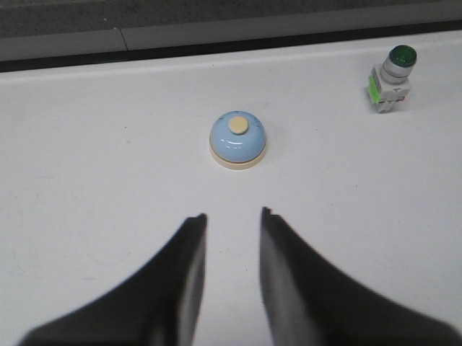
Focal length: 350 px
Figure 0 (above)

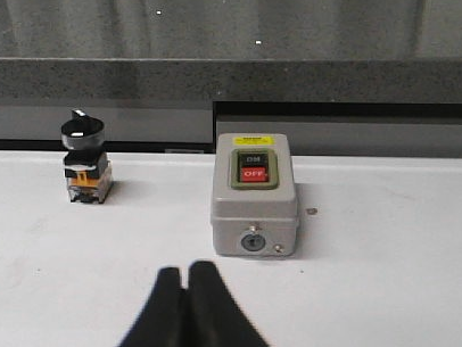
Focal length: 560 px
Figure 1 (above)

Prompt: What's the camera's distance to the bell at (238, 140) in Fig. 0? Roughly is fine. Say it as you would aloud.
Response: Thirty-six centimetres.

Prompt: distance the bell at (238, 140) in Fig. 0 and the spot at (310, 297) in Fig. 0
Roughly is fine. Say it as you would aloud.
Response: Twenty-nine centimetres.

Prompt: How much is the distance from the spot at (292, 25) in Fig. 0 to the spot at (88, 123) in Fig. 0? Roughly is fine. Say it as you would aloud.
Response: Twenty-seven centimetres.

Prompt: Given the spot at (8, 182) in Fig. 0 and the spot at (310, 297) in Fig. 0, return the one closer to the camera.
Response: The spot at (310, 297) in Fig. 0.

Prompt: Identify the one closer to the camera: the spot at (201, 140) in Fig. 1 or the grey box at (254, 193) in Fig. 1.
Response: The grey box at (254, 193) in Fig. 1.

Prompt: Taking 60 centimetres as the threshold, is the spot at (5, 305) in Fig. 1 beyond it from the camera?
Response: No.

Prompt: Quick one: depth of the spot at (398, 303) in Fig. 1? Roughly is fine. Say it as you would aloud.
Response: Thirty-seven centimetres.

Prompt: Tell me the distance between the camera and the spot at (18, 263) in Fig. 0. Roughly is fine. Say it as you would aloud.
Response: Thirty-four centimetres.

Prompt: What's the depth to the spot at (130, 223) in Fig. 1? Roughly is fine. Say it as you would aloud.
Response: Forty-four centimetres.

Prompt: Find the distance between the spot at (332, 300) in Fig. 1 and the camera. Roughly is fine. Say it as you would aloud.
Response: Thirty-seven centimetres.

